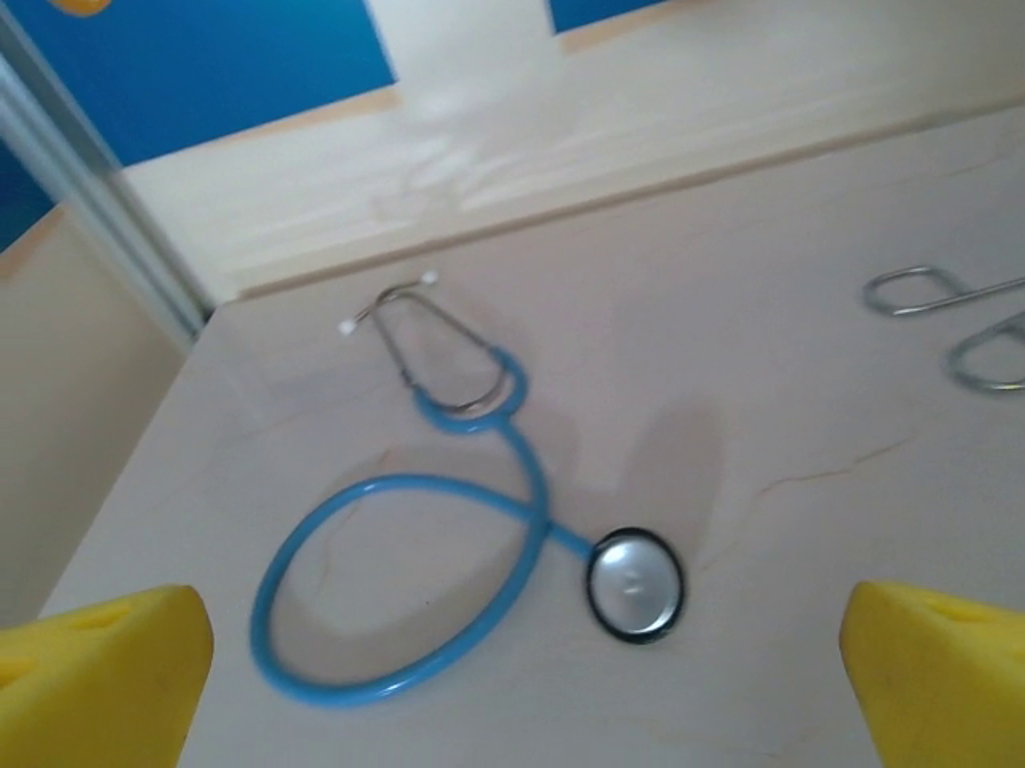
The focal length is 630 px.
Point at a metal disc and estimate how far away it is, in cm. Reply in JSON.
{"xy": [635, 575], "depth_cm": 25.8}
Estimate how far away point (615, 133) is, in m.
0.51
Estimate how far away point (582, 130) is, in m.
0.51
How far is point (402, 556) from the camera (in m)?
0.32
